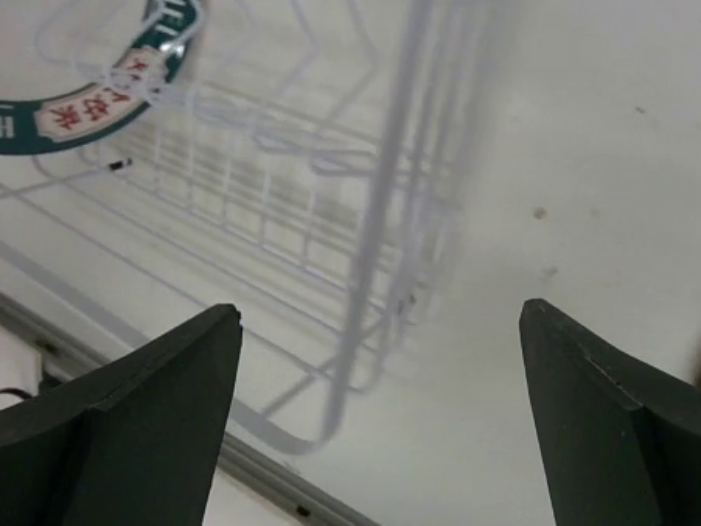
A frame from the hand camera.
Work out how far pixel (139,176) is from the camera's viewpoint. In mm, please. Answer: 427mm
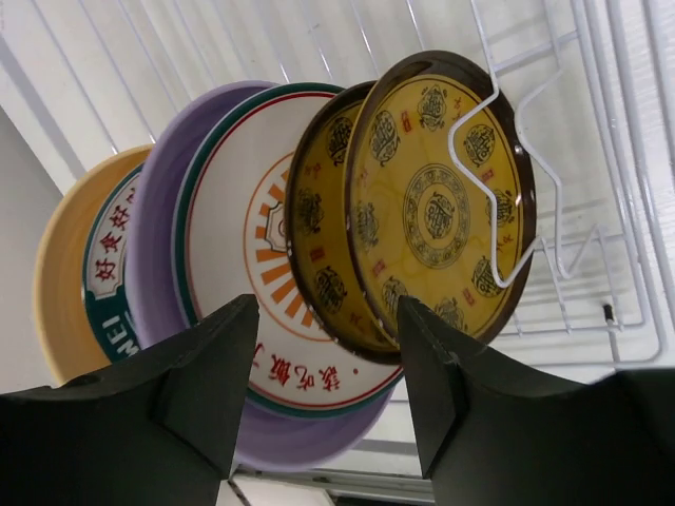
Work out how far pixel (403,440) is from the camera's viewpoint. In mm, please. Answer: 431mm
